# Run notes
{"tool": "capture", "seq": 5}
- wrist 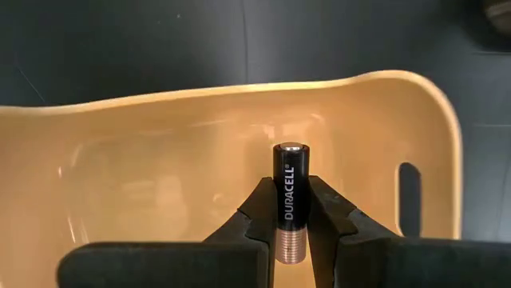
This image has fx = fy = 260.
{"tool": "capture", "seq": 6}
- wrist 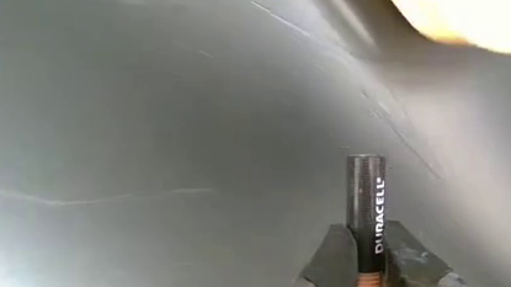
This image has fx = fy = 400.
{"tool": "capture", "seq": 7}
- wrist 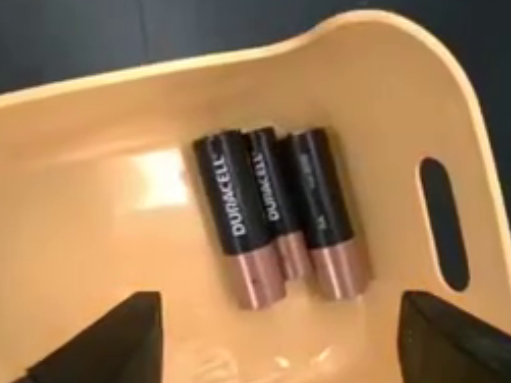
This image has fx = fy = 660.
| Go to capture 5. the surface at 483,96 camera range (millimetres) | 162 |
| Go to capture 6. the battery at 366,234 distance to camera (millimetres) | 92 |
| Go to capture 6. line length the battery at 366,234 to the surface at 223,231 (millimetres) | 123 |
